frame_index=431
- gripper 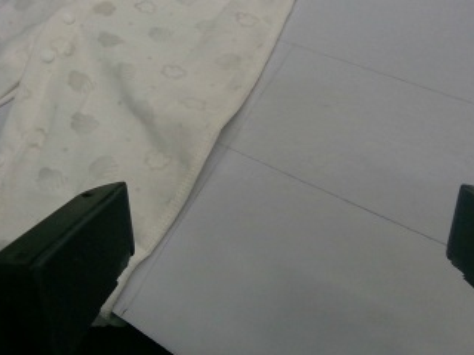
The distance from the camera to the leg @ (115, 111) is 21.5 centimetres.
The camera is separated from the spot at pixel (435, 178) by 17.1 centimetres.
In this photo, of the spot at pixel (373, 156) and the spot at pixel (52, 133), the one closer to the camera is the spot at pixel (373, 156).
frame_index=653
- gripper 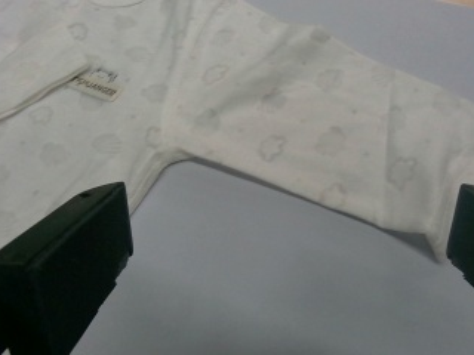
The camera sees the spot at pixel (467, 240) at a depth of 8.2 centimetres.
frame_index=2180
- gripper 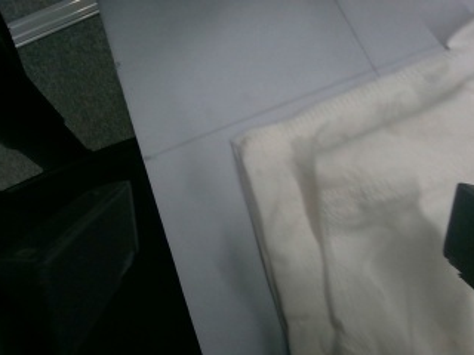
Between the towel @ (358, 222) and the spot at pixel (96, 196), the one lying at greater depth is the towel @ (358, 222).
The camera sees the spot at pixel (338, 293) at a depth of 11.3 centimetres.
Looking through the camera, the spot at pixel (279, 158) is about 12.9 centimetres away.
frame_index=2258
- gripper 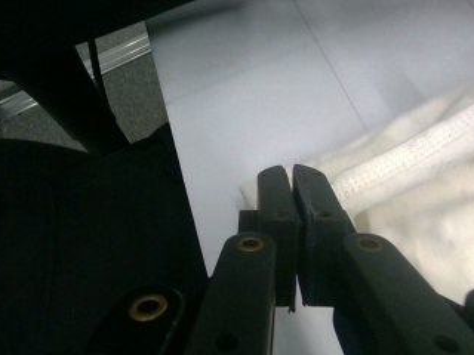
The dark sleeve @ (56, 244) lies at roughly 21.6 centimetres from the camera.
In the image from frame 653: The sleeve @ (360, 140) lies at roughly 17.3 centimetres from the camera.
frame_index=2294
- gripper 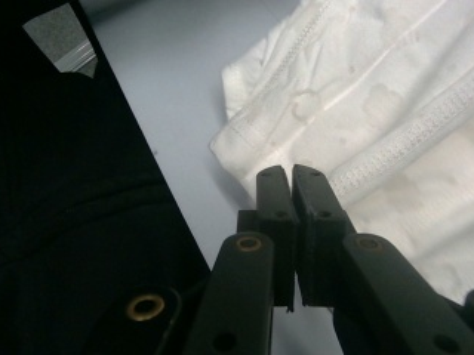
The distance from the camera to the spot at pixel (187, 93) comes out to 19.8 centimetres.
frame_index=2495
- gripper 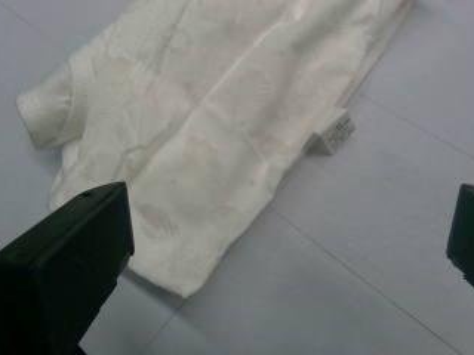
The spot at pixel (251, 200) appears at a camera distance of 15.7 centimetres.
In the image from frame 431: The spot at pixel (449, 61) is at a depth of 20.0 centimetres.
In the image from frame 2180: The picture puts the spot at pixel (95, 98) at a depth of 89.6 centimetres.
